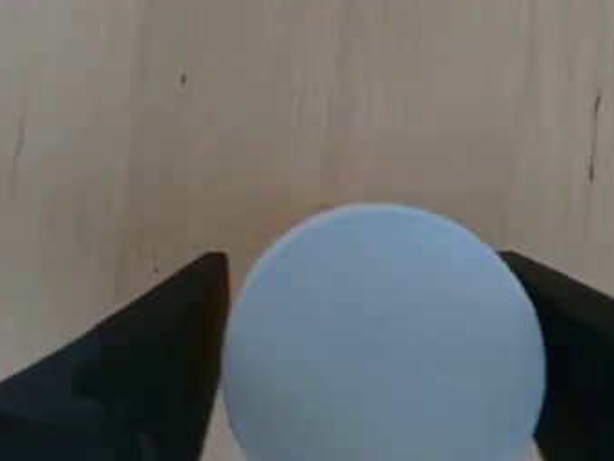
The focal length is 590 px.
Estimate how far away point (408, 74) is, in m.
0.144
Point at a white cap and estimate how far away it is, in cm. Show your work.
Position in the image: (384, 385)
Edges: (224, 359), (544, 365)
Size in the image = √((544 − 224)² + (365 − 359)²) = 320 px
Physical size ≈ 4.1 cm
Depth = focal length × physical size ÷ size in the image = 590 × 4.1 ÷ 320 = 7.6 cm
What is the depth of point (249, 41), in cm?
14.3
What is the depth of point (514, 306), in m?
0.076
